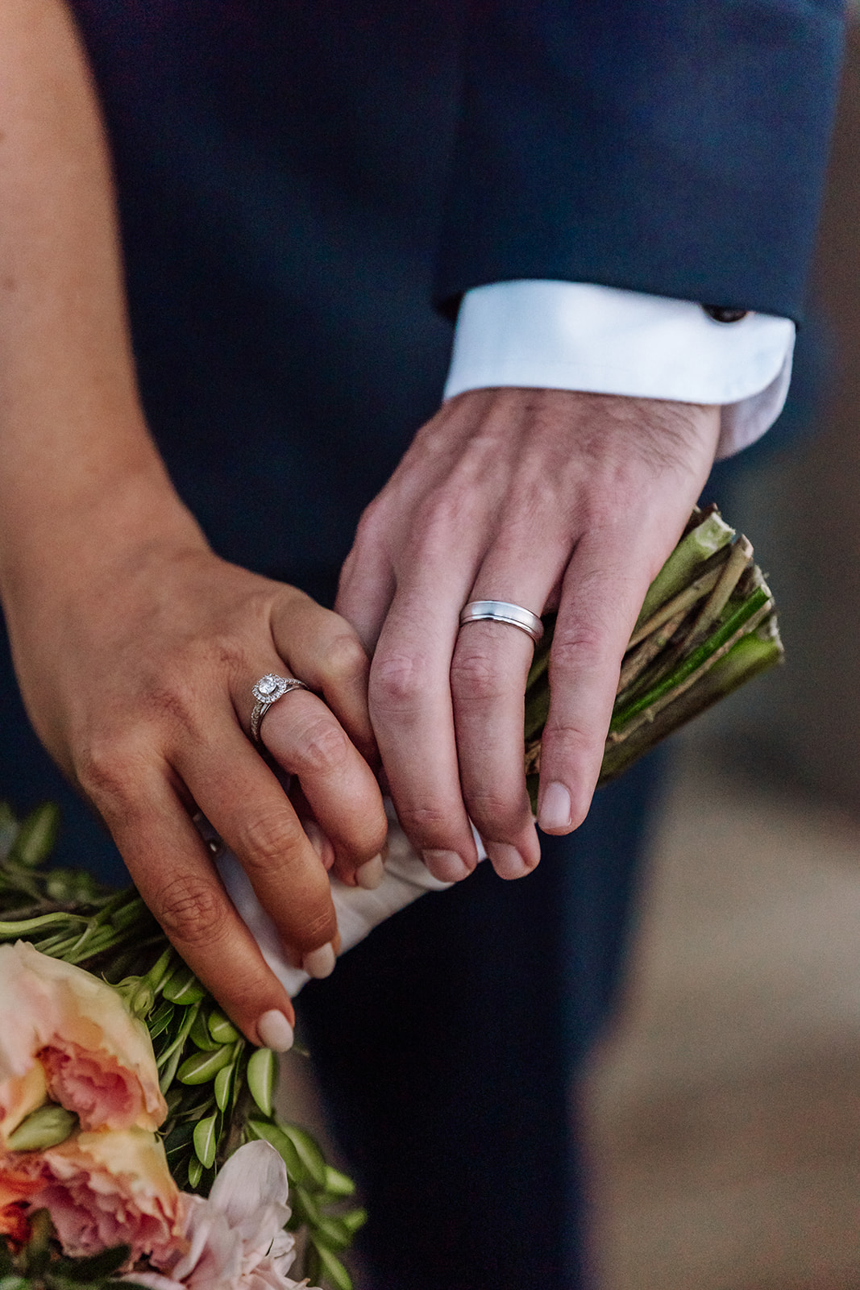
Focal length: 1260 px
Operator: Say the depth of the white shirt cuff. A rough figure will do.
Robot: 35 cm.
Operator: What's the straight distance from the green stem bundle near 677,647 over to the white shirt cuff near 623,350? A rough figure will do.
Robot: 9 cm.
